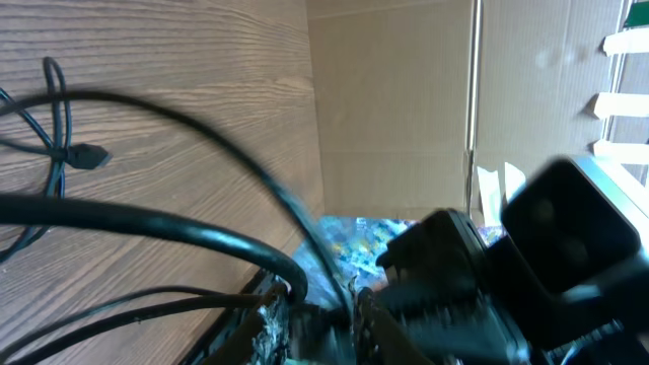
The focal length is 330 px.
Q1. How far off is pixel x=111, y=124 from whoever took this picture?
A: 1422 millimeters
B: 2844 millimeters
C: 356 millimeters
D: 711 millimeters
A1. C

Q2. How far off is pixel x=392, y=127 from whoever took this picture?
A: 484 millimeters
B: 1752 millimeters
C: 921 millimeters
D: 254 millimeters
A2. C

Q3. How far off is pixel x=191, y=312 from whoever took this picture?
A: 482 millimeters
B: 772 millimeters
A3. A

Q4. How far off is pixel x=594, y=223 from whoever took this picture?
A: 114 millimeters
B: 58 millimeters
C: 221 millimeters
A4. A

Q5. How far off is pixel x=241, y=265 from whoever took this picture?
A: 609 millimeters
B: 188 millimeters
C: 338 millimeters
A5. A

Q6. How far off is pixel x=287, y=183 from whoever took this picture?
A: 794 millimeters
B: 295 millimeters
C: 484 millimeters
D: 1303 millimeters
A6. A

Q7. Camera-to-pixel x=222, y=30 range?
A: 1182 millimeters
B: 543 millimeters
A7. B

